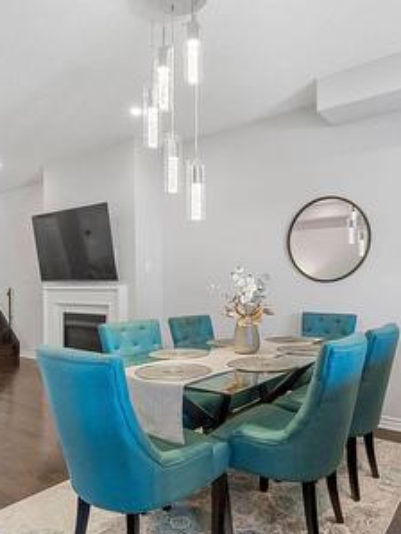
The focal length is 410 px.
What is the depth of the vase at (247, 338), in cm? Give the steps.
Opposite edges: (247, 323), (247, 354)
Physical size ~ 20.4 cm
Size in pixels = 354 - 323 = 31 px
Distance = focal length * physical size / size in pixels = 410 * 20.4 / 31 = 269.8 cm
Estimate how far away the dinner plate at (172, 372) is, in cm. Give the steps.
Opposite edges: (134, 371), (212, 371)
Physical size ~ 39.3 cm
Size in pixels = 212 - 134 = 78 px
Distance = focal length * physical size / size in pixels = 410 * 39.3 / 78 = 206.6 cm
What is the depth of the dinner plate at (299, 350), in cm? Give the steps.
Opposite edges: (277, 349), (320, 349)
Physical size ~ 28.2 cm
Size in pixels = 320 - 277 = 43 px
Distance = focal length * physical size / size in pixels = 410 * 28.2 / 43 = 268.9 cm
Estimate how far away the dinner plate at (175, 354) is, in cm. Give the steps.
Opposite edges: (149, 353), (208, 353)
Physical size ~ 37.5 cm
Size in pixels = 208 - 149 = 59 px
Distance = focal length * physical size / size in pixels = 410 * 37.5 / 59 = 260.6 cm
